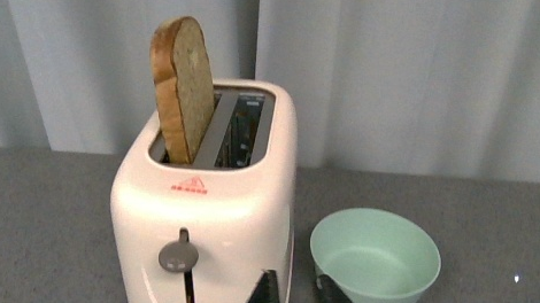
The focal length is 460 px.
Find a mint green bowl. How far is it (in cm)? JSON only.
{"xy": [382, 259], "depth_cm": 48.3}
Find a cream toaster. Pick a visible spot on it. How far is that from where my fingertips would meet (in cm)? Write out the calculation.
Where the fingertips would meet: pixel (290, 289), depth: about 10.2 cm
Cream toaster: pixel (200, 226), depth: about 28.7 cm
Forward = object depth - fingertip depth = 28.7 - 10.2 = 18.5 cm
Right of the fingertips: about -4.0 cm
Down from the fingertips: about 0.0 cm
Straight-line distance = sqrt(forward^2 + right^2 + down^2) = sqrt(18.5^2 + (-4.0)^2 + 0.0^2) = 18.9 cm
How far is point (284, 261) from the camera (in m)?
0.34
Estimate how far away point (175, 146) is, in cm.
34.7
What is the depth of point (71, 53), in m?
0.57
